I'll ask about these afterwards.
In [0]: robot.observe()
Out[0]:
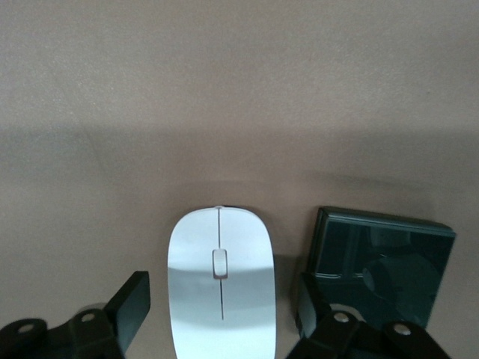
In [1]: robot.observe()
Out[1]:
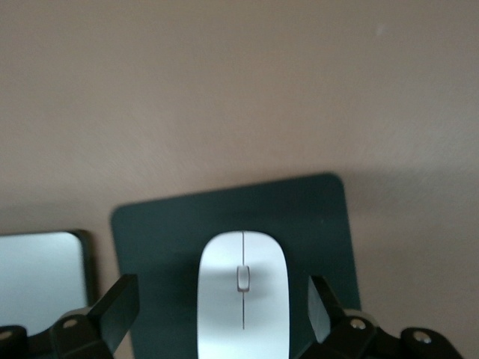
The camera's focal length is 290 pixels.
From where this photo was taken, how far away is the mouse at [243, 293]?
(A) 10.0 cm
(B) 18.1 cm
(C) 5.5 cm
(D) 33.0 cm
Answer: B
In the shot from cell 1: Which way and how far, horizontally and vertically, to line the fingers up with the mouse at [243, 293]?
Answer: right 1.1 cm; down 0.9 cm
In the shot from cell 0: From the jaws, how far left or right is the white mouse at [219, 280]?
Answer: left 0.1 cm
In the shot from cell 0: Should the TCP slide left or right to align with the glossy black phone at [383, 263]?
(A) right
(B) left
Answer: A
